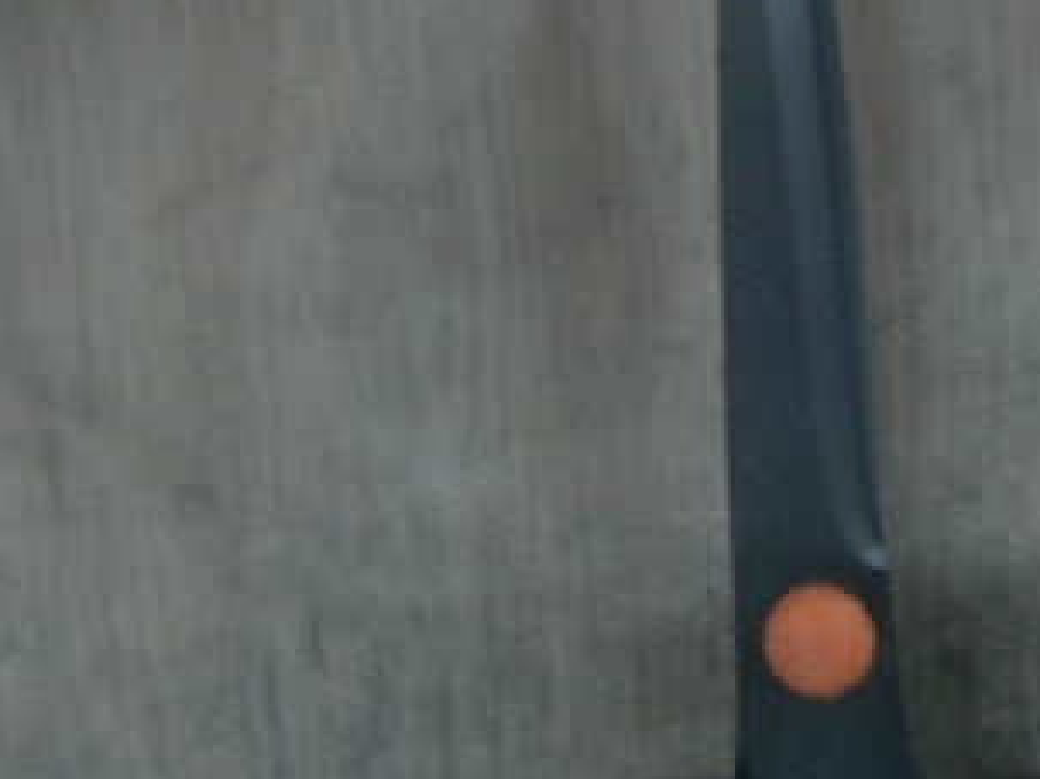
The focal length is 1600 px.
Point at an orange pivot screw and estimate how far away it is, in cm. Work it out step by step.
Pixel: (818, 640)
Opposite edges: (820, 581), (820, 698)
Apparent span = 698 - 581 = 117 px
Real span ≈ 1.1 cm
Distance = focal length · real span / apparent span = 1600 · 1.1 / 117 = 15.0 cm
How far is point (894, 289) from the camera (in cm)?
16.1
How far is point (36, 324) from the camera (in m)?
0.156
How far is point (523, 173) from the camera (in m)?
0.156
